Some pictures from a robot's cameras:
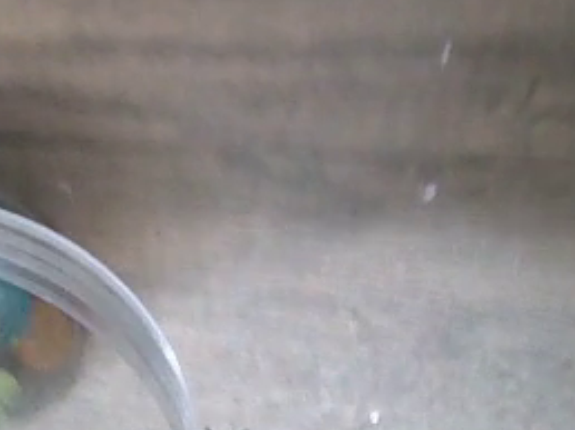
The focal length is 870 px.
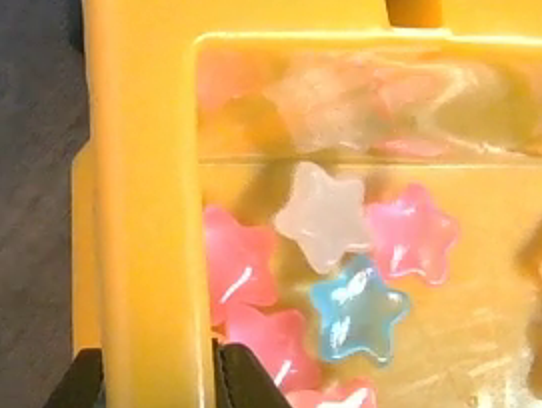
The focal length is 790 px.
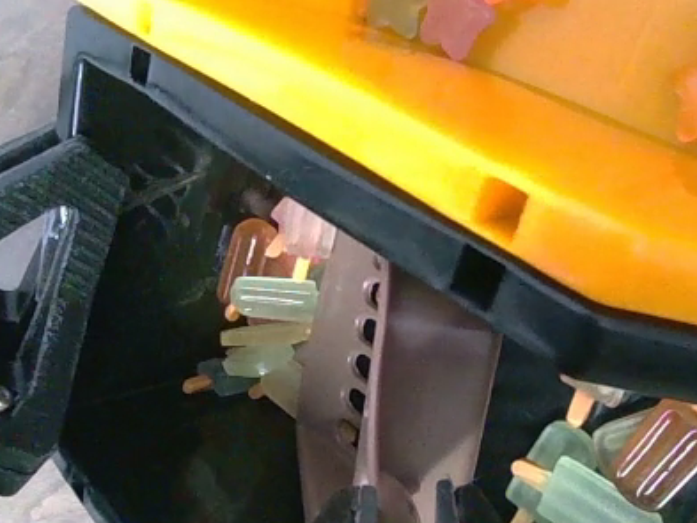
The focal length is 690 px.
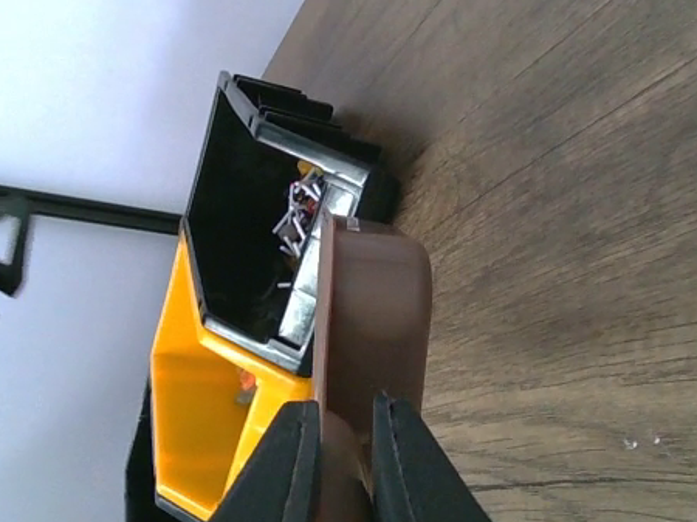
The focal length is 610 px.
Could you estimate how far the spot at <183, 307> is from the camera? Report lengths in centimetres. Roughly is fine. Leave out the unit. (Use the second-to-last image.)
21
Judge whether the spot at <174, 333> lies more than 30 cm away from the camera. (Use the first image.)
No.
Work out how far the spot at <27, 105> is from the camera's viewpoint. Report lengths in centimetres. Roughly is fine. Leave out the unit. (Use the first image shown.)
20
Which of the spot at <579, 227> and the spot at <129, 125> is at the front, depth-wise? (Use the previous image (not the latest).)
spot at <579, 227>
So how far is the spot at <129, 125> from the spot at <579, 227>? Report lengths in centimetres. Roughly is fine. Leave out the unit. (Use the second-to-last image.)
13
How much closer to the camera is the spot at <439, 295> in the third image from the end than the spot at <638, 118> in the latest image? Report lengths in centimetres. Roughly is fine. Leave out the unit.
3
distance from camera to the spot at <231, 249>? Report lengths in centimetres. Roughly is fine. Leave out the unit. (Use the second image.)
14
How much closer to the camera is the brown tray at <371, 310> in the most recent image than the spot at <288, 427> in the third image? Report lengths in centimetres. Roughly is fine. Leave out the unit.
9
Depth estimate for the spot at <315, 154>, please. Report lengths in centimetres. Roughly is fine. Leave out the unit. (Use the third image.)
11
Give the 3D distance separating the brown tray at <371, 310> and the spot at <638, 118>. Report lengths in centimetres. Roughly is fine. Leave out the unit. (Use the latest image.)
12
